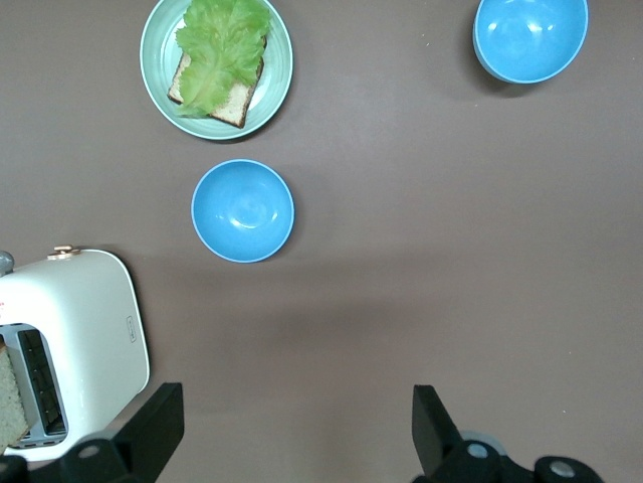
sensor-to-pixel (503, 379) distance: 0.601 m
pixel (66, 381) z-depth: 0.433 m
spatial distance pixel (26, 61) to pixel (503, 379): 0.831 m
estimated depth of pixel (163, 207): 0.564 m
